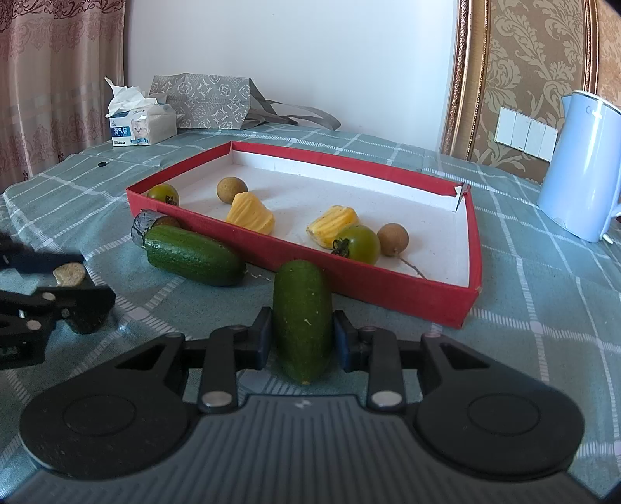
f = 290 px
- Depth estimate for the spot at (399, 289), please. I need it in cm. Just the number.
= 16.5
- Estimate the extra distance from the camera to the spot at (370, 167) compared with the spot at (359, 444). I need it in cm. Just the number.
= 28.2
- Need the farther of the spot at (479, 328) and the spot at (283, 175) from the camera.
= spot at (283, 175)
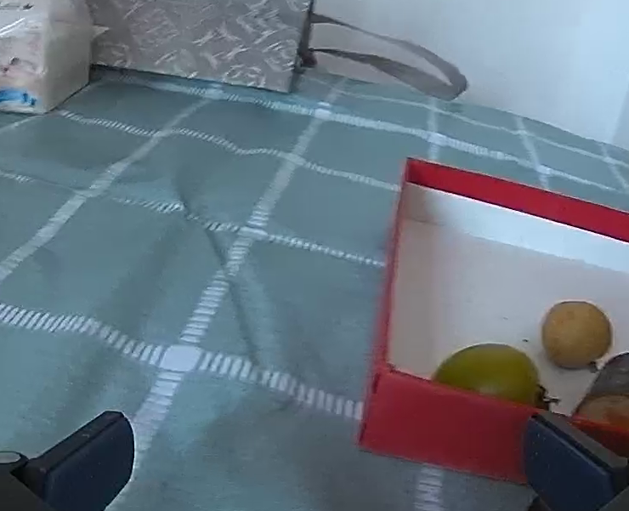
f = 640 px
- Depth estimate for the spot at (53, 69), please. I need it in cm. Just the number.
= 39.3
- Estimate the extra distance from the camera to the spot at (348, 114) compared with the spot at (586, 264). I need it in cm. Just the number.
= 16.4
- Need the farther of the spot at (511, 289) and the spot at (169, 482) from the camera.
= spot at (511, 289)
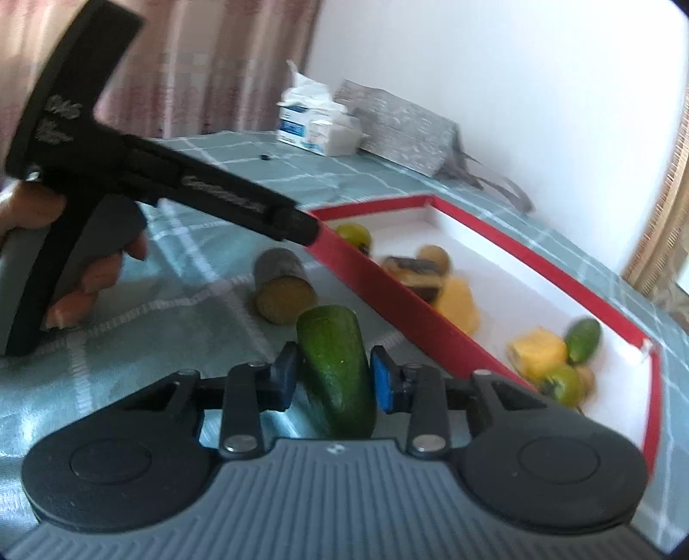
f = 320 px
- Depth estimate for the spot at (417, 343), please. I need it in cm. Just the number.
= 20.0
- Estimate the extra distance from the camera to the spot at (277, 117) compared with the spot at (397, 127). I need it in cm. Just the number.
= 58.2
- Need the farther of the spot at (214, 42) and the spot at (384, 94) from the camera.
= spot at (214, 42)
